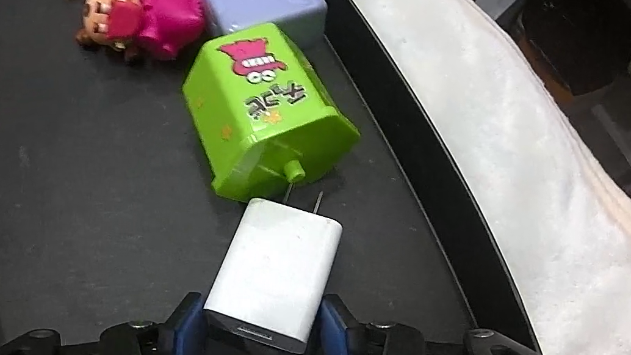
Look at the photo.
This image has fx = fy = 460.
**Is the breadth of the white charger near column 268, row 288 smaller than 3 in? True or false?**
True

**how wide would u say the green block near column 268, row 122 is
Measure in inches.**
Looks like 1.9 in.

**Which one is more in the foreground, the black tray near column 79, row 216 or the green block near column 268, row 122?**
The green block is nearer.

